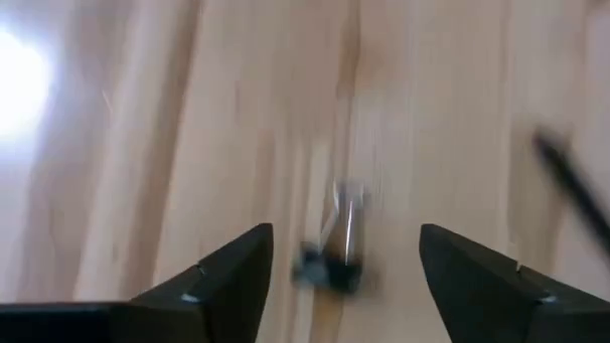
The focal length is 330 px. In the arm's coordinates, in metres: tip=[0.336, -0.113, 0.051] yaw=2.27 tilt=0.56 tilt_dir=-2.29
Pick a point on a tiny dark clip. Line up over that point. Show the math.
Tiny dark clip: pixel (335, 256)
Spot straight below the gripper: (355, 244)
Gap right in the image ≈ -0.011 m
Gap up in the image ≈ -0.007 m
Image right, in the arm's axes = (cos(yaw), sin(yaw)) = (cos(2.27), sin(2.27)) = (-0.644, 0.765)
Image up, in the arm's axes = (-sin(yaw), cos(yaw)) = (-0.765, -0.644)
Move = gap right × image right + gap up × image up = -0.011 × (-0.644, 0.765) + (-0.007) × (-0.765, -0.644) = (0.012, -0.004) m
Target = tip + move = (0.336, -0.113) + (0.012, -0.004) = (0.348, -0.117) m
Length of the move = √(0.012² + (-0.004)²) = 0.013 m
Lined up to begin with (within 0.02 m)? 0.013 < 0.02, so yes
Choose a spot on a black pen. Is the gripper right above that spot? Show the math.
Black pen: pixel (589, 216)
Spot straight below the gripper: (355, 244)
Gap right in the image ≈ 0.122 m
Gap up in the image ≈ 0.013 m
Image right, in the arm's axes = (cos(yaw), sin(yaw)) = (cos(2.27), sin(2.27)) = (-0.644, 0.765)
Image up, in the arm's axes = (-sin(yaw), cos(yaw)) = (-0.765, -0.644)
Move = gap right × image right + gap up × image up = 0.122 × (-0.644, 0.765) + 0.013 × (-0.765, -0.644) = (-0.089, 0.085) m
Target = tip + move = (0.336, -0.113) + (-0.089, 0.085) = (0.247, -0.028) m
Length of the move = √((-0.089)² + 0.085²) = 0.123 m
Lined up (within 0.02 m)? 0.123 ≥ 0.02, so no
